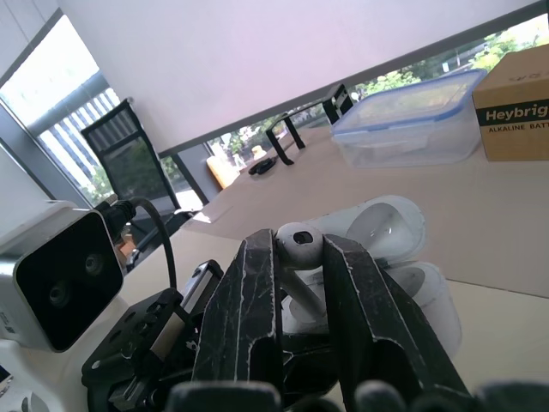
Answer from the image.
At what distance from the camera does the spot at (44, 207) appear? 5.1 inches
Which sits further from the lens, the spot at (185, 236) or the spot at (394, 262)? the spot at (185, 236)
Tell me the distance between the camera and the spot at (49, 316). 4.4 inches
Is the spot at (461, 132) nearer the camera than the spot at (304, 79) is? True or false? true
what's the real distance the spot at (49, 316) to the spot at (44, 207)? 1.7 inches
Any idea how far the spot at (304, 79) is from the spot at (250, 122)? 10.0 inches
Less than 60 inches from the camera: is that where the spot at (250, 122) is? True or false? true
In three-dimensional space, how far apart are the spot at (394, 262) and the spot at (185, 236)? 23.6 inches
